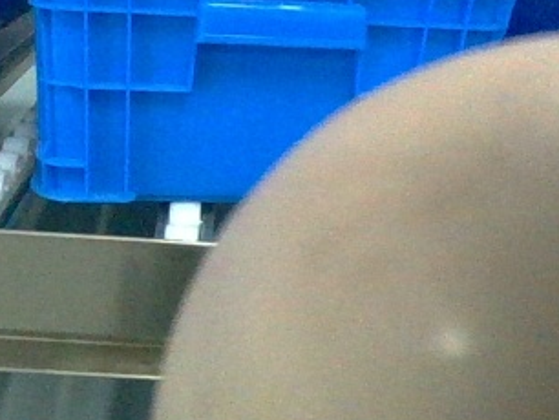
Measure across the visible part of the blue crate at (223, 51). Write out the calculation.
True span ~ 28.0 cm
Edge pixels: (39, 55), (464, 48)
Apparent span = sqrt((464 - 39)**2 + (55 - 48)**2) = 425 px
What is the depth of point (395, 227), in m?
0.068
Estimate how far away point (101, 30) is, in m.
0.443
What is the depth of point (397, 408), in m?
0.061
